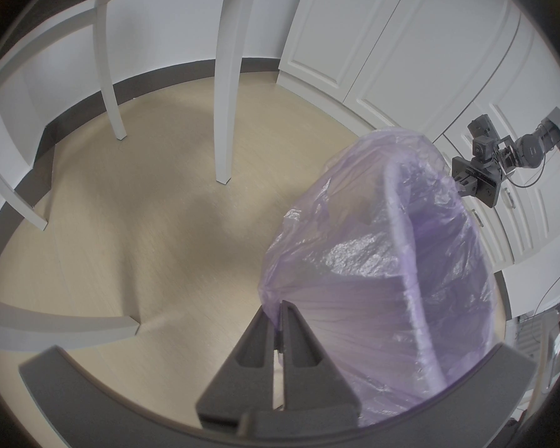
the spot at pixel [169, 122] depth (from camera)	378mm
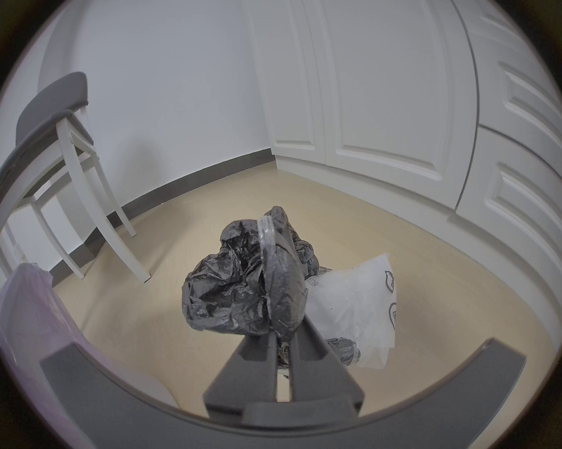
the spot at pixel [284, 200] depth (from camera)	514mm
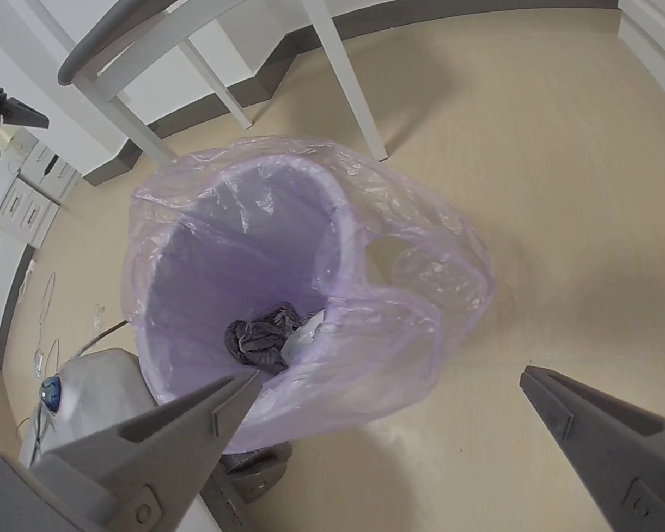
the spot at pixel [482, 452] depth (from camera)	277mm
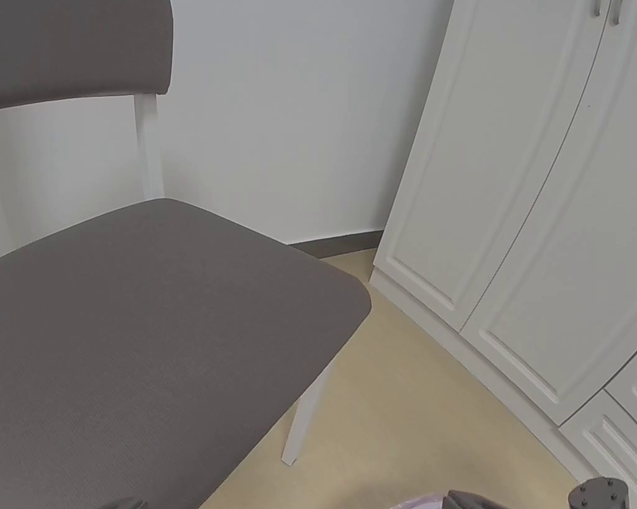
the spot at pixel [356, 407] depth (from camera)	713mm
